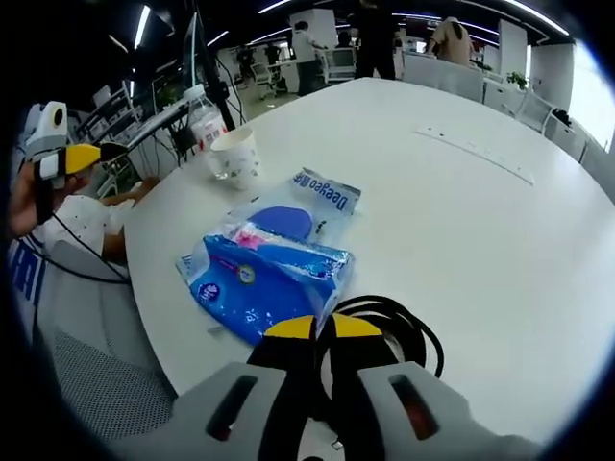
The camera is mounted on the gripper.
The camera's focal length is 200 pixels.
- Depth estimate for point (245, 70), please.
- 360.4 centimeters.
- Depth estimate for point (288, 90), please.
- 361.8 centimeters.
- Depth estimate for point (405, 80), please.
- 81.0 centimeters.
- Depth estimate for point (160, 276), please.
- 21.8 centimeters.
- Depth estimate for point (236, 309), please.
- 15.8 centimeters.
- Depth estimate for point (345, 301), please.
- 17.2 centimeters.
